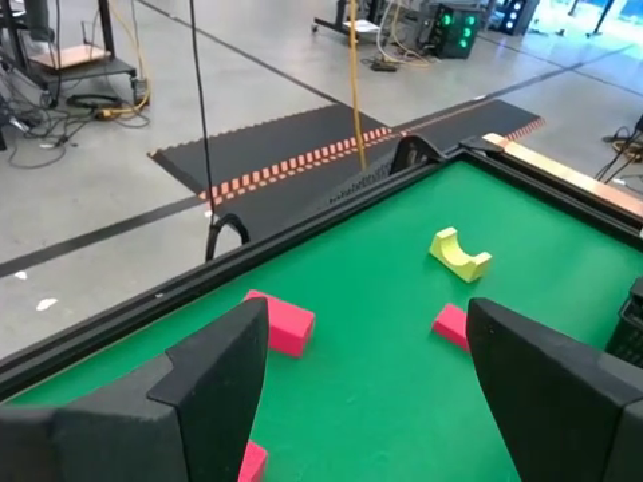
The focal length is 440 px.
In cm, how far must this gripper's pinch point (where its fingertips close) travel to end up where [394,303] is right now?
35.5

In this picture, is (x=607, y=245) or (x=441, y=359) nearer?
(x=441, y=359)

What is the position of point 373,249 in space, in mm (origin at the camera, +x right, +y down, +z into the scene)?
(62, 11, 520)

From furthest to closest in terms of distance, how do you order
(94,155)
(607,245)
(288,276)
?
1. (94,155)
2. (607,245)
3. (288,276)

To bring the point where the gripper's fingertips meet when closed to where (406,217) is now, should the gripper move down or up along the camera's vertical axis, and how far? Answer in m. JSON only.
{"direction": "up", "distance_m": 0.052}

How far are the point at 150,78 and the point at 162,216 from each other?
1684mm

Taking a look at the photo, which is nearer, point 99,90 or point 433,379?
point 433,379

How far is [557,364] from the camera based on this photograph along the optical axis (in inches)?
2.72

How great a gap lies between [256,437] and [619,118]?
4911 millimetres

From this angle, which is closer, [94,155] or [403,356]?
[403,356]

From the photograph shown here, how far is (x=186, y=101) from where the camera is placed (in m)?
2.983

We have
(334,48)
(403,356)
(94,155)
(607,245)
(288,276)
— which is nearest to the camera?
(403,356)

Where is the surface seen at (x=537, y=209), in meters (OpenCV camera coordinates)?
(0.332, -0.048, 0.659)

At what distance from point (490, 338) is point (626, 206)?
0.755m

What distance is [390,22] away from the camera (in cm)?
495.6

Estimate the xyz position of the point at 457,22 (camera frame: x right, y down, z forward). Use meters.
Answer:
(1.489, -2.394, 4.711)

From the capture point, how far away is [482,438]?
1.157ft

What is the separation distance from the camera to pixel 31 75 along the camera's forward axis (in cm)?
266.3

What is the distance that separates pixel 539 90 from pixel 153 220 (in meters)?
4.081

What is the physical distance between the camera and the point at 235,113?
290.7 cm

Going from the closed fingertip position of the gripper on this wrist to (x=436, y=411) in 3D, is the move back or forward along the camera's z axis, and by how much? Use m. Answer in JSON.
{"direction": "forward", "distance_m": 0.256}

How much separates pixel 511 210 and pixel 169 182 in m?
1.902

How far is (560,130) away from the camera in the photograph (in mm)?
3585

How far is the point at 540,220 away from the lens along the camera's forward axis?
635mm

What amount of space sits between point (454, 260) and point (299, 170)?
1.993 m

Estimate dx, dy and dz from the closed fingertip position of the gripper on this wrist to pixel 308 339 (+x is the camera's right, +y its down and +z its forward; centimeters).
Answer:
(-2.3, 6.9, 28.5)

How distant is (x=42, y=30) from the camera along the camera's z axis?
8.849ft
